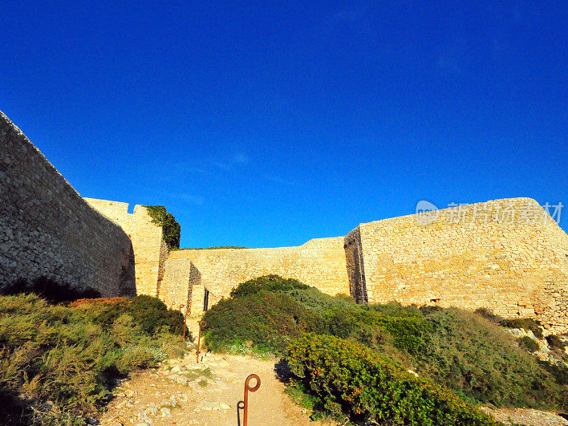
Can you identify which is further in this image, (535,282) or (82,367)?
(535,282)

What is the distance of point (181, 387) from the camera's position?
20.7 ft

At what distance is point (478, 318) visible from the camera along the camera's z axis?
13236 mm

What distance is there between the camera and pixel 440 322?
11.9 m

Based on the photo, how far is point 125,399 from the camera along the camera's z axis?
508cm

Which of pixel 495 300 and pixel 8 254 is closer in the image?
pixel 8 254

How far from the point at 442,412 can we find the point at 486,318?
41.9 ft

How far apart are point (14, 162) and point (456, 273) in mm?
19997

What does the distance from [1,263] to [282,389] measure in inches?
309

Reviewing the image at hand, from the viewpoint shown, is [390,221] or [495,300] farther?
[390,221]

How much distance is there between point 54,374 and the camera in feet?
13.7

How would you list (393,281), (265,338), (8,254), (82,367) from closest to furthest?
1. (82,367)
2. (8,254)
3. (265,338)
4. (393,281)

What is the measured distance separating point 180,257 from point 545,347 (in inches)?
837

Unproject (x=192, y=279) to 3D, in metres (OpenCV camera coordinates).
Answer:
(-5.69, 4.12, 17.32)

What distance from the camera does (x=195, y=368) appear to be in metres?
7.67

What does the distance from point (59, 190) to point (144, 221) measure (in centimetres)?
869

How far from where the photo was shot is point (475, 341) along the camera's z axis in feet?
35.1

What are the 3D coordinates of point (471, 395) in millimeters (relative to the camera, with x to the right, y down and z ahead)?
(5655, 5530, 8868)

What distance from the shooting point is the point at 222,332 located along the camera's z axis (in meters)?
10.7

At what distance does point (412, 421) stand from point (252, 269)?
17.5m

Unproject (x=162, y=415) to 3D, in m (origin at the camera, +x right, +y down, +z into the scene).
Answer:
(-2.17, 3.60, 4.98)

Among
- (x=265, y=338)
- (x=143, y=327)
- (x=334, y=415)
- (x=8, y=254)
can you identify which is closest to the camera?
(x=334, y=415)

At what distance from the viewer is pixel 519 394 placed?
352 inches
